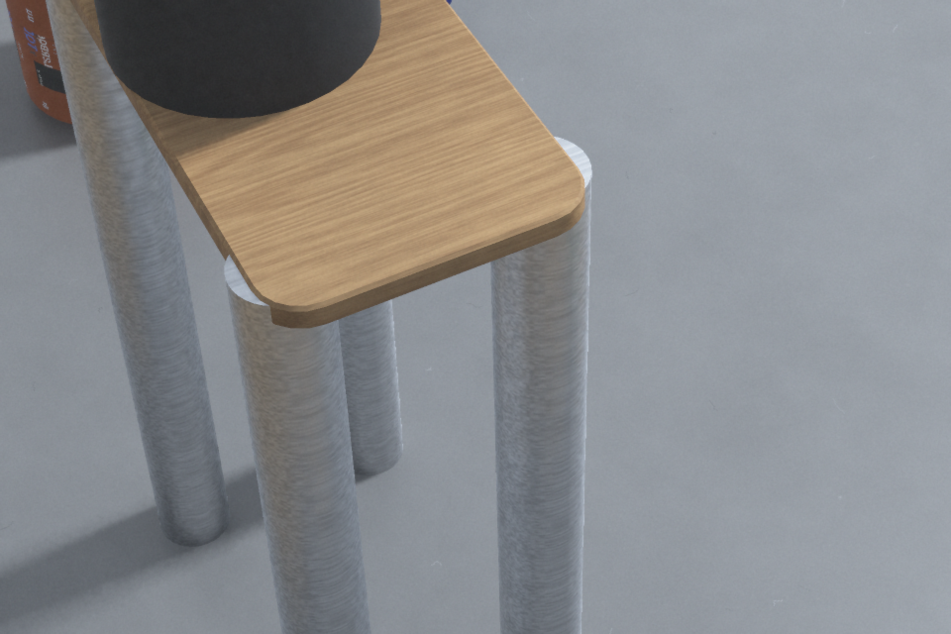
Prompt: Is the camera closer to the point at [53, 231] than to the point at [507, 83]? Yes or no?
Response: No.

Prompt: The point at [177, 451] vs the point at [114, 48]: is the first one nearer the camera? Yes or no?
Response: No.

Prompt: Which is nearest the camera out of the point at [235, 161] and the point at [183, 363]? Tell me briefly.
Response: the point at [235, 161]

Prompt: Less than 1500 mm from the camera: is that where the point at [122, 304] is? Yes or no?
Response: Yes.

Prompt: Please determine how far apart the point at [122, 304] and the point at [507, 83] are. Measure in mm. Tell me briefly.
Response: About 194 mm apart.

